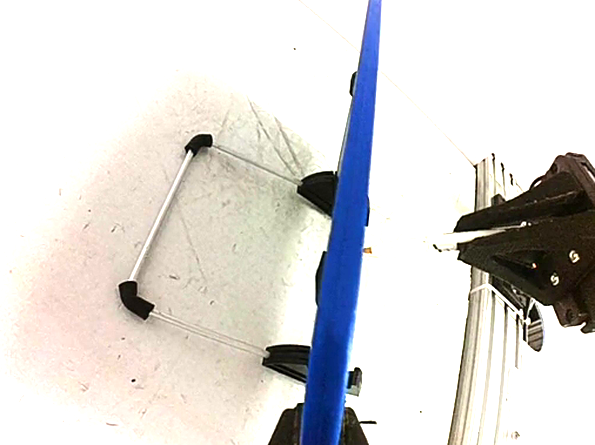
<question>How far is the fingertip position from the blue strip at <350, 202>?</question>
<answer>About 2.4 inches.</answer>
